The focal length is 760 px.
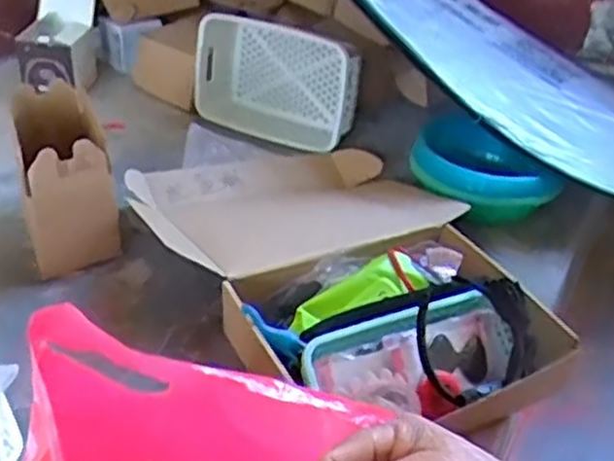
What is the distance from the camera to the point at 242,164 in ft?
4.247

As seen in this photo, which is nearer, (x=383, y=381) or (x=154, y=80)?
(x=383, y=381)

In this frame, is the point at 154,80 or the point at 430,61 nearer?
the point at 430,61

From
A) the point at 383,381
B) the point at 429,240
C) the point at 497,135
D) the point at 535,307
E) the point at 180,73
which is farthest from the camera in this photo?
the point at 180,73

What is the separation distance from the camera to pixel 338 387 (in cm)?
78.6

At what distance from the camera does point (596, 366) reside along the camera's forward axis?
120.0 centimetres

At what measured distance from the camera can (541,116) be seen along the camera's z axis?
1230 mm

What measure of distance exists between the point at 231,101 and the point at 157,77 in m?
0.186

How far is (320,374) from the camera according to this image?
30.64 inches

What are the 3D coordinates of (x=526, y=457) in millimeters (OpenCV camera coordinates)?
(346, 358, 1184)

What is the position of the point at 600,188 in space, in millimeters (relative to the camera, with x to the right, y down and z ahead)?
(464, -67, 1179)

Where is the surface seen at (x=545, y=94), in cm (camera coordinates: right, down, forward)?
(42.6, -24.2, 134.0)

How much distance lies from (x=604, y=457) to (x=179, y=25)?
1249 mm

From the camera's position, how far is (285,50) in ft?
4.910

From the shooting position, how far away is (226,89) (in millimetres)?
1525

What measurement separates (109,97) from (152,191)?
596mm

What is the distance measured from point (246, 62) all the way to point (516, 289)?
84.9cm

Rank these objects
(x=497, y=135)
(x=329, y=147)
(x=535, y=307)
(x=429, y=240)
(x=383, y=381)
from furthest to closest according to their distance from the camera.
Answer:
(x=329, y=147)
(x=497, y=135)
(x=429, y=240)
(x=535, y=307)
(x=383, y=381)

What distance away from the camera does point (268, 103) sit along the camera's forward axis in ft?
4.998

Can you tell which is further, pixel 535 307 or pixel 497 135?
pixel 497 135

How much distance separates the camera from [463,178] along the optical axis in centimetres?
115.7

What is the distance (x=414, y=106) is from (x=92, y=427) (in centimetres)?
119.6

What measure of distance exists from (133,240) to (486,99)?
599 millimetres
